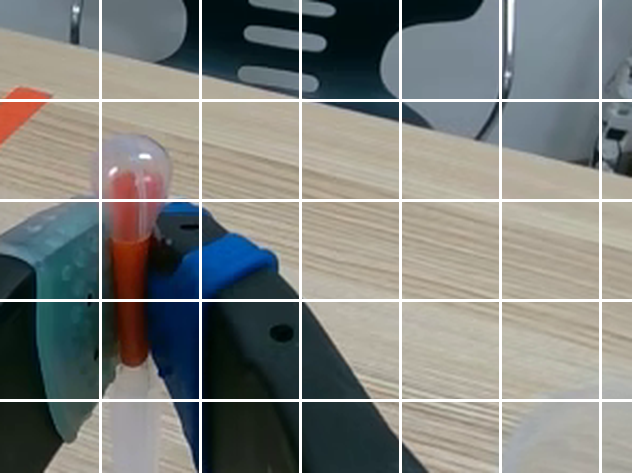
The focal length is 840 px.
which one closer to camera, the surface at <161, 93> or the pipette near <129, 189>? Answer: pipette near <129, 189>
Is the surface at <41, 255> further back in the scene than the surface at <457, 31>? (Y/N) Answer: N.
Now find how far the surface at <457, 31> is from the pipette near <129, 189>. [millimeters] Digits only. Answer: 1439
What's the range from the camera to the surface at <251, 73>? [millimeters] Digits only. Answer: 1140
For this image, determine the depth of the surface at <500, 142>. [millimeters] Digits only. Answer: 1780
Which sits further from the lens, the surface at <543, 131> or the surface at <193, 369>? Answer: surface at <543, 131>
